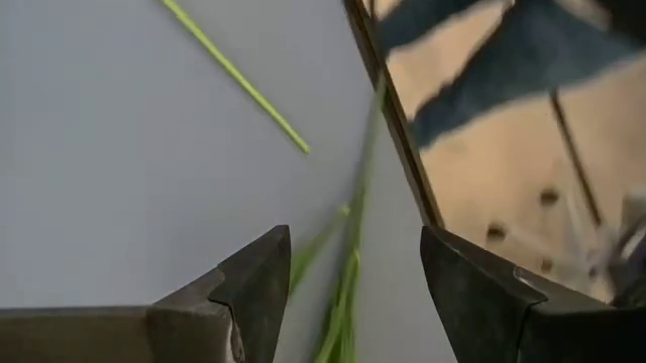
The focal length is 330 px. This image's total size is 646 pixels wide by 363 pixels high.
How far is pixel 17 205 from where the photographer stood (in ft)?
0.535

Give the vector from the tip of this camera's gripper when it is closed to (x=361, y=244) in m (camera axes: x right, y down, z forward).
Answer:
(0.015, 0.023, 0.123)

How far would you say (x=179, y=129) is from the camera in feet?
0.640

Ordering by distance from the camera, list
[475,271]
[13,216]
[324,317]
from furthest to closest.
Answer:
[324,317] → [13,216] → [475,271]

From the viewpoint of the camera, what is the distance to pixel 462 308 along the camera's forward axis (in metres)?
0.080

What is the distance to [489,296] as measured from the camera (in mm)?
69

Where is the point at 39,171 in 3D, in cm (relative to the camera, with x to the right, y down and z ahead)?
(-14.8, -0.7, 16.8)

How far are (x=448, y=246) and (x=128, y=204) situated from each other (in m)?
0.171

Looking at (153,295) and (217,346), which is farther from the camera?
(153,295)

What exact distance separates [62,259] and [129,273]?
3.2 centimetres

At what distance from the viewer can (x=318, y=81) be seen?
233 millimetres

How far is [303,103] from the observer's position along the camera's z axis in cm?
22.7

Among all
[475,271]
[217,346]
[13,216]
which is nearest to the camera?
[217,346]

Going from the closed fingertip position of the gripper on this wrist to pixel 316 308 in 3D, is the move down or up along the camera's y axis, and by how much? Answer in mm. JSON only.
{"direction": "down", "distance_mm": 62}

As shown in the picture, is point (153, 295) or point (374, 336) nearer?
point (153, 295)

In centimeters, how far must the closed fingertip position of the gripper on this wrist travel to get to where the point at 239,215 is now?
11.4

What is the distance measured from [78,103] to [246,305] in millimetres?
177

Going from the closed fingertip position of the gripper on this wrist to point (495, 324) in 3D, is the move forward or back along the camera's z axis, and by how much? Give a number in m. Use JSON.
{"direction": "back", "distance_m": 0.043}

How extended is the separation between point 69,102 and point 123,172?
47mm

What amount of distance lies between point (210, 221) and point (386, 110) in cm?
15.1

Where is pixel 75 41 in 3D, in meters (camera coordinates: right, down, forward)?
(-0.139, -0.079, 0.179)

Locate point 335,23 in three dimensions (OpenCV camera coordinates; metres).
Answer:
(0.007, -0.120, 0.242)

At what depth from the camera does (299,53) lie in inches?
9.02

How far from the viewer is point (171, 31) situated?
19.8 centimetres

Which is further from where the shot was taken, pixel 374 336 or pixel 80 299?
pixel 374 336

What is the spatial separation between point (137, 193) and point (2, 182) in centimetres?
6.0

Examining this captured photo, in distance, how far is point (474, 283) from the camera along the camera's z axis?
0.243 feet
